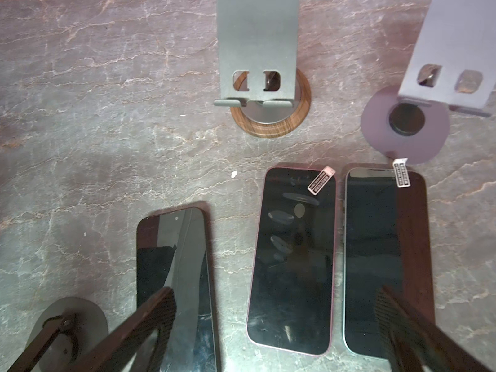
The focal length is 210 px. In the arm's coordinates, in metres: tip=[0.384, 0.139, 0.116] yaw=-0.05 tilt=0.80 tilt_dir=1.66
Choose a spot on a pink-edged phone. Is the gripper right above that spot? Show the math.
Pink-edged phone: pixel (294, 257)
Where the gripper would land: (286, 278)
Error right in the picture: about 0.008 m
Error up in the picture: about 0.015 m
Picture right, in the arm's axes = (cos(yaw), sin(yaw)) = (cos(-0.05), sin(-0.05)) = (0.999, -0.050)
Picture up, in the arm's axes = (-sin(yaw), cos(yaw)) = (0.050, 0.999)
Move = error right * picture right + error up * picture up = 0.008 * (0.999, -0.050) + 0.015 * (0.050, 0.999) = (0.009, 0.015) m
Goal = tip + move = (0.384, 0.139) + (0.009, 0.015) = (0.393, 0.154) m
Distance to move = sqrt(0.009^2 + 0.015^2) = 0.017 m
Lined up (within 0.02 m)? 0.017 < 0.02, so yes
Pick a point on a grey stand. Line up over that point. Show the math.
Grey stand: pixel (261, 81)
Where the gripper would land: (286, 278)
Error right in the picture: about -0.012 m
Error up in the picture: about 0.152 m
Picture right, in the arm's axes = (cos(yaw), sin(yaw)) = (cos(-0.05), sin(-0.05)) = (0.999, -0.050)
Picture up, in the arm's axes = (-sin(yaw), cos(yaw)) = (0.050, 0.999)
Move = error right * picture right + error up * picture up = -0.012 * (0.999, -0.050) + 0.152 * (0.050, 0.999) = (-0.004, 0.152) m
Goal = tip + move = (0.384, 0.139) + (-0.004, 0.152) = (0.380, 0.291) m
Distance to move = sqrt((-0.004)^2 + 0.152^2) = 0.152 m
Lined up to begin with (within 0.02 m)? 0.152 >= 0.02, so no
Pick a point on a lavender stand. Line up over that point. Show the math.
Lavender stand: pixel (455, 64)
Where the gripper would land: (286, 278)
Error right in the picture: about 0.131 m
Error up in the picture: about 0.138 m
Picture right, in the arm's axes = (cos(yaw), sin(yaw)) = (cos(-0.05), sin(-0.05)) = (0.999, -0.050)
Picture up, in the arm's axes = (-sin(yaw), cos(yaw)) = (0.050, 0.999)
Move = error right * picture right + error up * picture up = 0.131 * (0.999, -0.050) + 0.138 * (0.050, 0.999) = (0.138, 0.131) m
Goal = tip + move = (0.384, 0.139) + (0.138, 0.131) = (0.522, 0.270) m
Distance to move = sqrt(0.138^2 + 0.131^2) = 0.190 m
Lined up to begin with (within 0.02 m)? 0.190 >= 0.02, so no
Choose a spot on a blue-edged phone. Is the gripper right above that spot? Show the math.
Blue-edged phone: pixel (383, 257)
Where the gripper would land: (286, 278)
Error right in the picture: about 0.084 m
Error up in the picture: about 0.015 m
Picture right, in the arm's axes = (cos(yaw), sin(yaw)) = (cos(-0.05), sin(-0.05)) = (0.999, -0.050)
Picture up, in the arm's axes = (-sin(yaw), cos(yaw)) = (0.050, 0.999)
Move = error right * picture right + error up * picture up = 0.084 * (0.999, -0.050) + 0.015 * (0.050, 0.999) = (0.085, 0.011) m
Goal = tip + move = (0.384, 0.139) + (0.085, 0.011) = (0.469, 0.150) m
Distance to move = sqrt(0.085^2 + 0.011^2) = 0.086 m
Lined up (within 0.02 m)? 0.086 >= 0.02, so no
